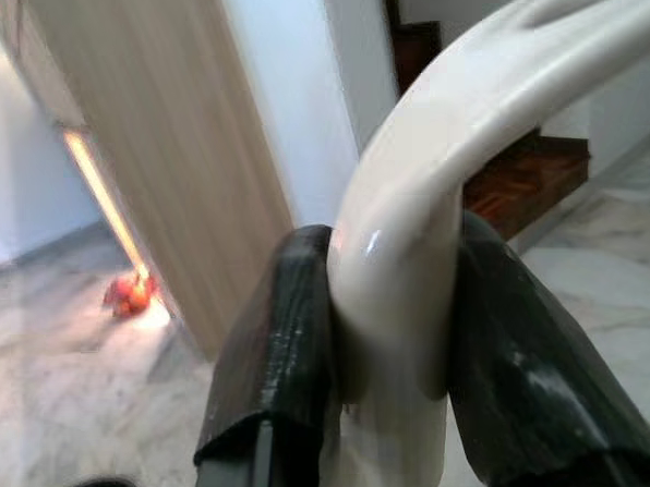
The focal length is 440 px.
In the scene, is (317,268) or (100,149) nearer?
(317,268)

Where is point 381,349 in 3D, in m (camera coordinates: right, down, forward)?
(0.009, 0.016, 0.068)

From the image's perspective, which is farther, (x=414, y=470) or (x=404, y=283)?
(x=414, y=470)

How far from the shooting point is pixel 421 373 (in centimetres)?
7.2

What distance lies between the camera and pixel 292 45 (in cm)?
96.1

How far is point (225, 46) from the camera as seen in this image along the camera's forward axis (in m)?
1.135

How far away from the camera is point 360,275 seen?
0.062 m

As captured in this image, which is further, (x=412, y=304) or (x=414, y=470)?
(x=414, y=470)

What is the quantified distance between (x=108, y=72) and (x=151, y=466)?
0.933 meters

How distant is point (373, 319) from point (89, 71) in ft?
3.723

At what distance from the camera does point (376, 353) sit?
2.72 inches

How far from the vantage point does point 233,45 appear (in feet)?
3.759

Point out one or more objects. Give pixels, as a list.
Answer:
- broom handle [433,170]

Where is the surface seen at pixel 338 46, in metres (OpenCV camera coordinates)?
(0.027, -0.393, 0.873)

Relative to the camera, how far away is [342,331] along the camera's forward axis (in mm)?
69

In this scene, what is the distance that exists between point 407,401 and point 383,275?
2.9 centimetres

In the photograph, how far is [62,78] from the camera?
3.146 feet

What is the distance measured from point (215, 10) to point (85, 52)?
330mm
